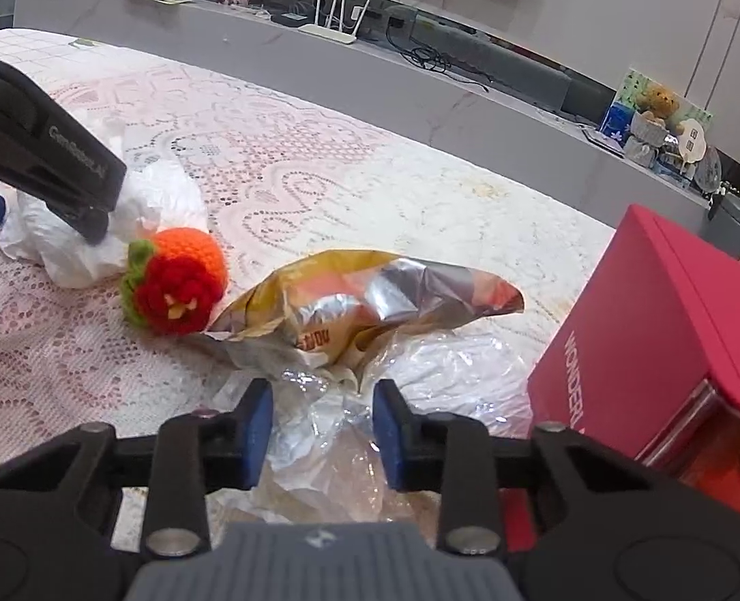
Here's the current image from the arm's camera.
Find the pink box and give the pixel. If it isn't there, say "NOT_FOUND".
Answer:
(695, 346)
Find the distance between the spot at (463, 111) and the camera. Use cm.
Answer:
153.8
For this image, determine the depth of the knitted orange ball. Use cm. If it isn't there, say "NOT_FOUND".
Answer:
18.7
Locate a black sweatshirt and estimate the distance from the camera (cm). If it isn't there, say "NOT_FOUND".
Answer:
NOT_FOUND
What depth does the camera see the foil snack packet seen at (367, 302) at (cm)? If it isn't there, say "NOT_FOUND".
Answer:
17.1
The spot at (700, 330) is how far from the camera (cm)?
Answer:
10.9
